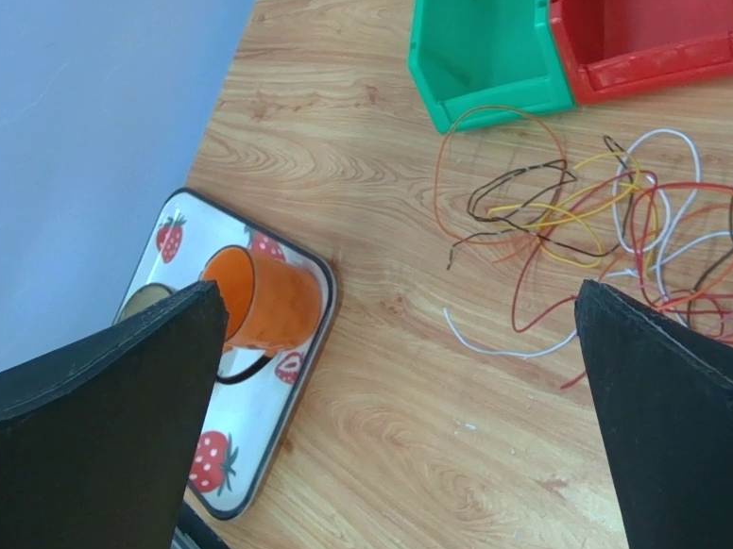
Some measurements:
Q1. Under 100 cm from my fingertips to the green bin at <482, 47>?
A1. yes

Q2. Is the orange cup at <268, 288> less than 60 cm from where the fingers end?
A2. yes

